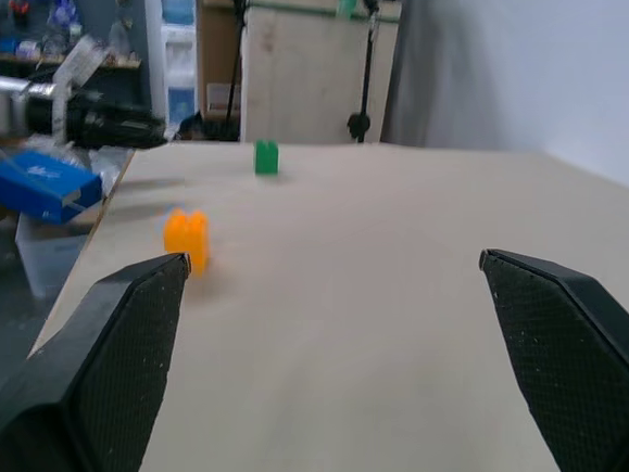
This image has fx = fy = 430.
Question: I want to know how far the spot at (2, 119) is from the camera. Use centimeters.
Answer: 41.6

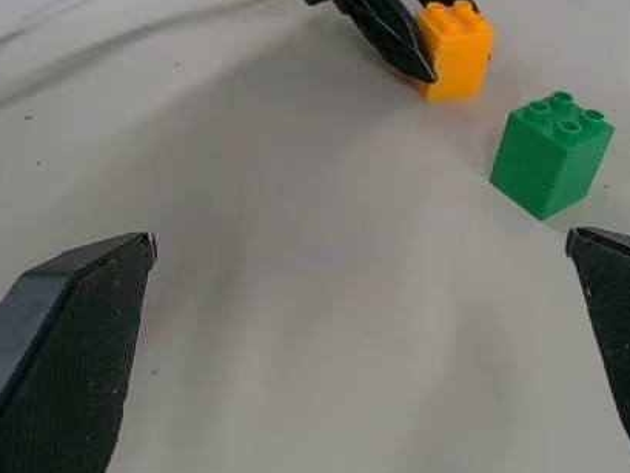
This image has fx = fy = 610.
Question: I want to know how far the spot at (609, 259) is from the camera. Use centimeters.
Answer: 8.9

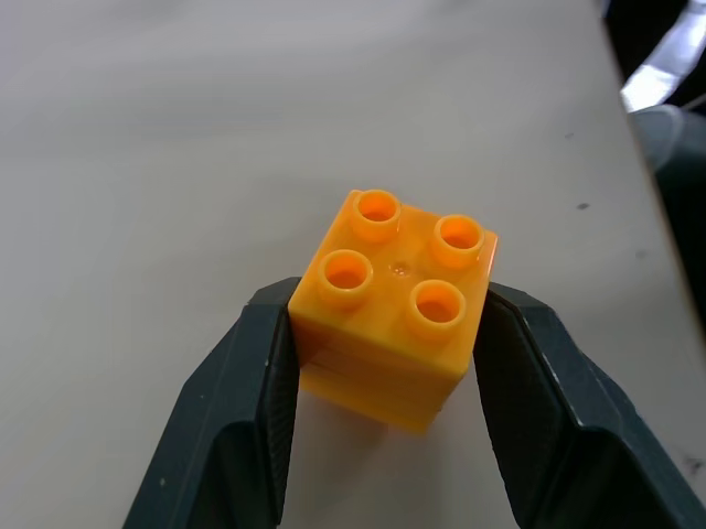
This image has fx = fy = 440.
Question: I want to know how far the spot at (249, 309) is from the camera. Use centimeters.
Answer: 8.2

